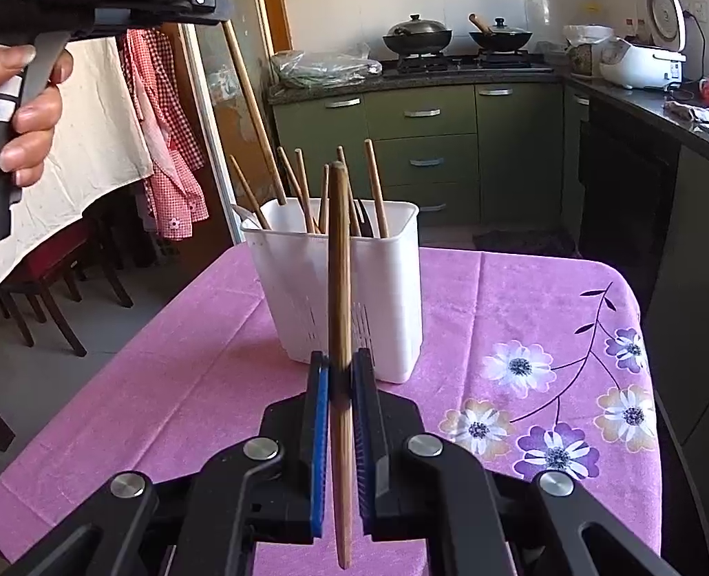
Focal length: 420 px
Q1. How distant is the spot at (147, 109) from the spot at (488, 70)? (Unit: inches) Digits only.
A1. 52.9

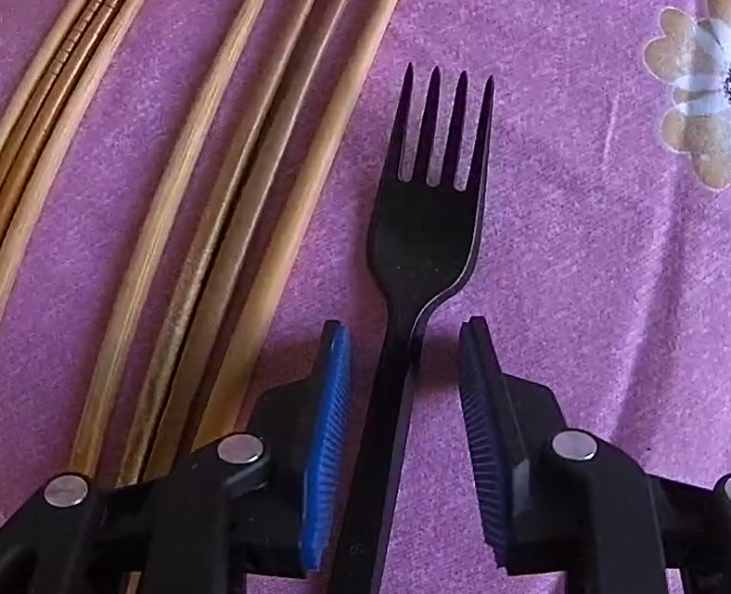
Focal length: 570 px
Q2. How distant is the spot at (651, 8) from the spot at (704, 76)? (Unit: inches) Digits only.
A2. 1.0

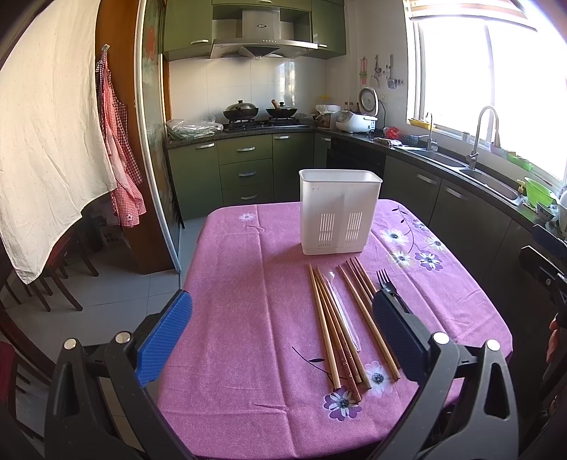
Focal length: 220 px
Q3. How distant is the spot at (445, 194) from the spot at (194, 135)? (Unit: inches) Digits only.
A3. 69.9

